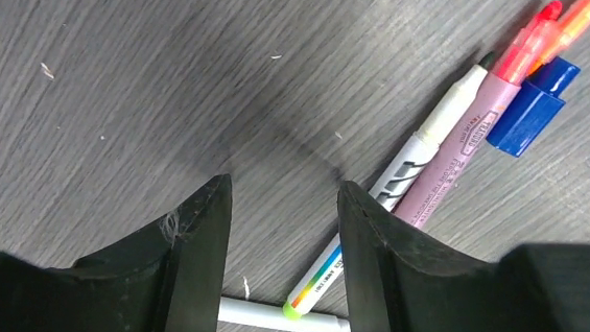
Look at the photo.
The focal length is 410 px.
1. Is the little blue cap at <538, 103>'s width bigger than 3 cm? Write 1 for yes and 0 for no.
0
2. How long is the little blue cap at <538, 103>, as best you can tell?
3.3 cm
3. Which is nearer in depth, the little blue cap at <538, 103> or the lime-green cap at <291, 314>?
the little blue cap
